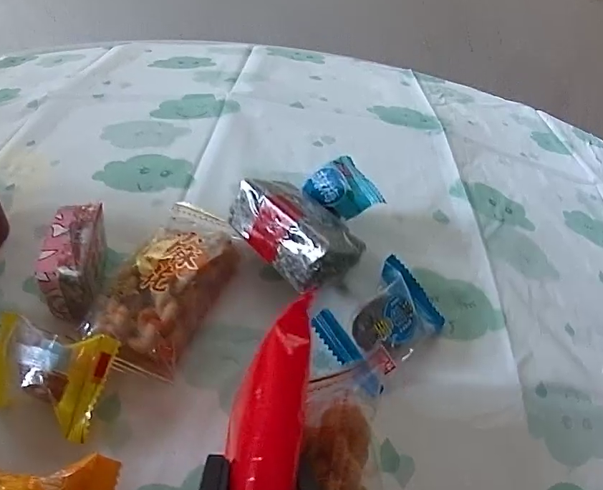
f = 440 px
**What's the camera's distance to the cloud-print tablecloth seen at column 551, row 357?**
about 8.1in

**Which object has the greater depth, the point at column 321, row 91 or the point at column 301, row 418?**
the point at column 321, row 91

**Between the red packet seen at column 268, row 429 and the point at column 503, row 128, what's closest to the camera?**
the red packet seen at column 268, row 429

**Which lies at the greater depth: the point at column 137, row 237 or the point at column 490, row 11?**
the point at column 490, row 11

